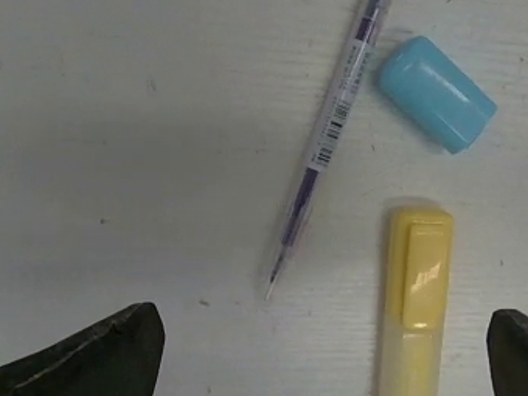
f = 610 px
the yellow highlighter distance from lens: 233 mm
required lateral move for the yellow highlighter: right
